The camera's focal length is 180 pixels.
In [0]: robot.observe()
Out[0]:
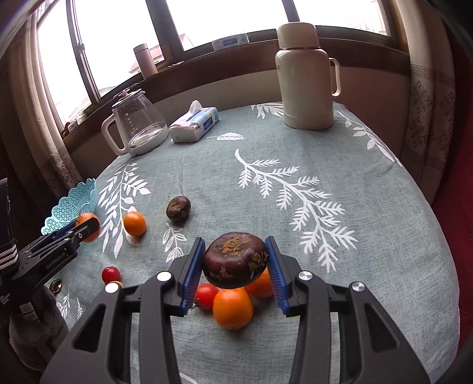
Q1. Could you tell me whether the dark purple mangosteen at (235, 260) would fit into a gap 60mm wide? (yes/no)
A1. Yes.

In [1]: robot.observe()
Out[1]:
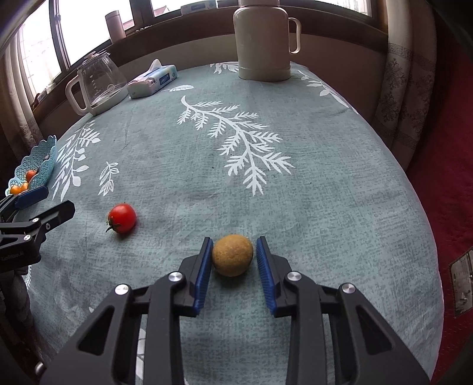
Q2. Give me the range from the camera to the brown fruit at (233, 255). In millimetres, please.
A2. 104

